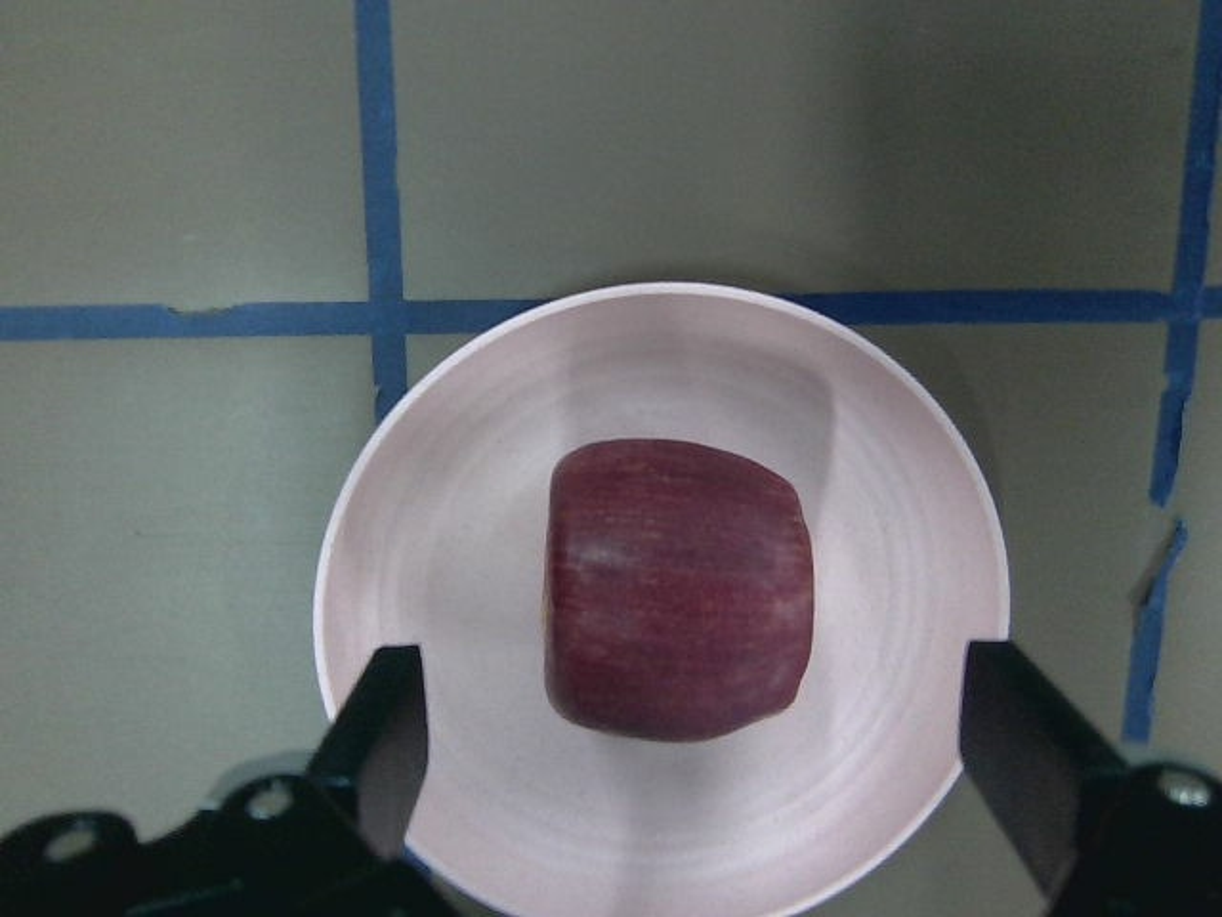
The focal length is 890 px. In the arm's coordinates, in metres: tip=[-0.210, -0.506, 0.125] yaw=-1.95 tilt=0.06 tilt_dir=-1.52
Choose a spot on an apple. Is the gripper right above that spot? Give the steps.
Apple: at (678, 581)
Where the gripper would land: (673, 602)
Error right in the image ≈ 0.002 m
Error up in the image ≈ 0.004 m
Image right, in the arm's axes = (cos(yaw), sin(yaw)) = (cos(-1.95), sin(-1.95)) = (-0.370, -0.929)
Image up, in the arm's axes = (-sin(yaw), cos(yaw)) = (0.929, -0.370)
Move = error right * image right + error up * image up = 0.002 * (-0.370, -0.929) + 0.004 * (0.929, -0.370) = (0.003, -0.003) m
New position = tip + move = (-0.210, -0.506) + (0.003, -0.003) = (-0.207, -0.509) m
Distance to move = sqrt(0.003^2 + (-0.003)^2) = 0.004 m
Lined up (within 0.02 m)? 0.004 < 0.02, so yes
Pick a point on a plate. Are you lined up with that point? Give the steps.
Plate: at (461, 495)
Where the gripper would land: (673, 602)
Error right in the image ≈ -0.056 m
Error up in the image ≈ 0.009 m
Image right, in the arm's axes = (cos(yaw), sin(yaw)) = (cos(-1.95), sin(-1.95)) = (-0.370, -0.929)
Image up, in the arm's axes = (-sin(yaw), cos(yaw)) = (0.929, -0.370)
Move = error right * image right + error up * image up = -0.056 * (-0.370, -0.929) + 0.009 * (0.929, -0.370) = (0.029, 0.049) m
New position = tip + move = (-0.210, -0.506) + (0.029, 0.049) = (-0.181, -0.457) m
Distance to move = sqrt(0.029^2 + 0.049^2) = 0.057 m
Lined up (within 0.02 m)? 0.057 >= 0.02, so no
